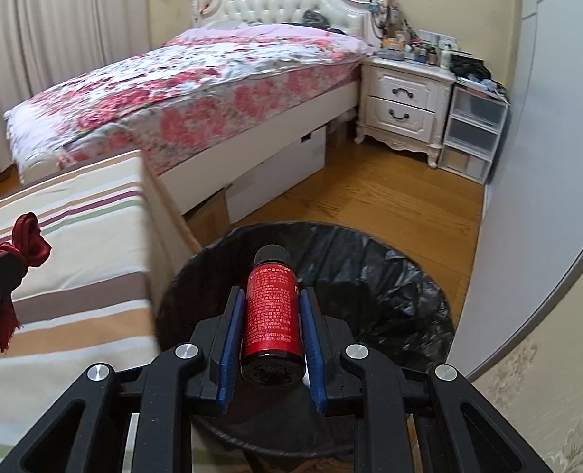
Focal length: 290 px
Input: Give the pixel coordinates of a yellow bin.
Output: I don't see a yellow bin.
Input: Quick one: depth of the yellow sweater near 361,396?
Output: The camera can't see the yellow sweater from here.
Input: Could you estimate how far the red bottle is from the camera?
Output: Around 10.5 cm
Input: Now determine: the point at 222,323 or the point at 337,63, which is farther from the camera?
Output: The point at 337,63
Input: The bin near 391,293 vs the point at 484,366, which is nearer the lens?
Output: The bin near 391,293
